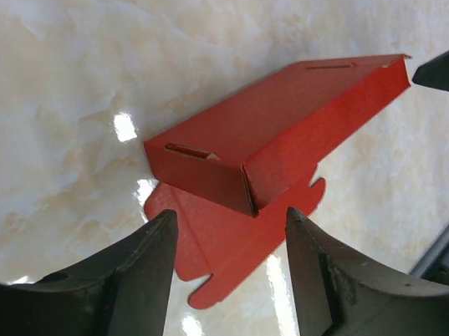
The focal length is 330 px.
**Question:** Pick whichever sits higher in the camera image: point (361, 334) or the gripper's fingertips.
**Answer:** the gripper's fingertips

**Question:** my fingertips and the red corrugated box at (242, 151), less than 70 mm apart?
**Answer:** yes

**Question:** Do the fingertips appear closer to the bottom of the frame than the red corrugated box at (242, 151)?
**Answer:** yes

